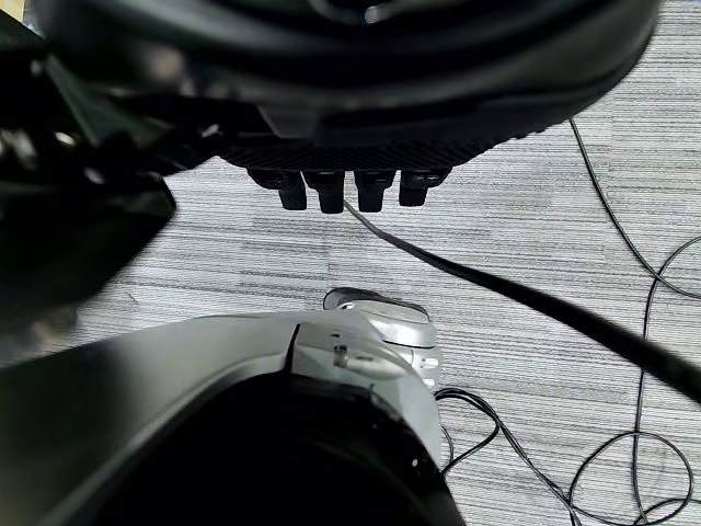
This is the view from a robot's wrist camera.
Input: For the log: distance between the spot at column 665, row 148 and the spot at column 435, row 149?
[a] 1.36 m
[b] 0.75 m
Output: b
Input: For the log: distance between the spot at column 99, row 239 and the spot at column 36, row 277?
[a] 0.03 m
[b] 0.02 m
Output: b
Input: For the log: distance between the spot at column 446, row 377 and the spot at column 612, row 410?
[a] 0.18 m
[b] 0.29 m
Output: b
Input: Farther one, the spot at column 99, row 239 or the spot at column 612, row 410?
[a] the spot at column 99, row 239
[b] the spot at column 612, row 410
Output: b
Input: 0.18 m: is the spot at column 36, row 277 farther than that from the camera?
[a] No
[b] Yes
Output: a
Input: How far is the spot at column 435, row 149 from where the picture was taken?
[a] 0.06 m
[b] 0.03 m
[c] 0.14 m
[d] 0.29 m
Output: a
